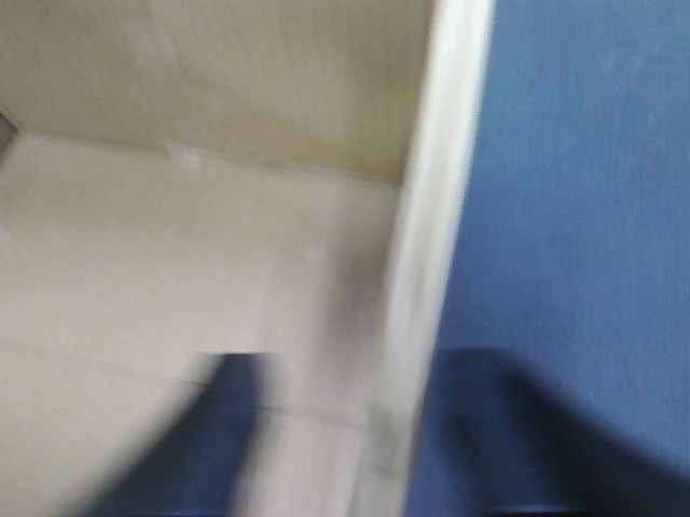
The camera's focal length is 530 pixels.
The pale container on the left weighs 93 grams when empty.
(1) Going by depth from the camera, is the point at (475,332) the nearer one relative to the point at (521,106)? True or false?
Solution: true
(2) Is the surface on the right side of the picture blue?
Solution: Yes, the surface on the right is blue.
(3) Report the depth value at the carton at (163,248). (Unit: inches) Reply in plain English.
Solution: The distance from the camera to the carton at (163,248) is 12.6 in.
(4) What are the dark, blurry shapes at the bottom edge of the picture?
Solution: The gripper's fingers
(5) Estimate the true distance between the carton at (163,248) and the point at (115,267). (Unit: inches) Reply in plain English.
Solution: The carton at (163,248) and the point at (115,267) sit about 1.2 in from each other.
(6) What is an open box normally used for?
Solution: It is normally used for holding, storing or carrying things.
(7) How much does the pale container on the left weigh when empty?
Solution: 93 grams
